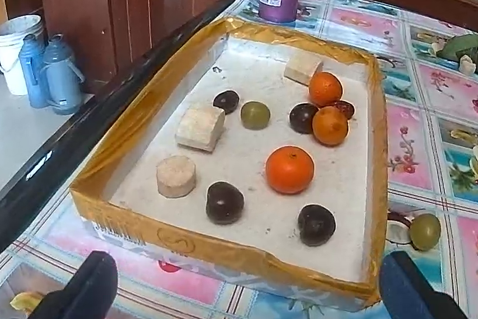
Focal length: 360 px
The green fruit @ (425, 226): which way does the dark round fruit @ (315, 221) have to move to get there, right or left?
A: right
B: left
A
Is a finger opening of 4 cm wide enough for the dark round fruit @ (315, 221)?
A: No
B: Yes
B
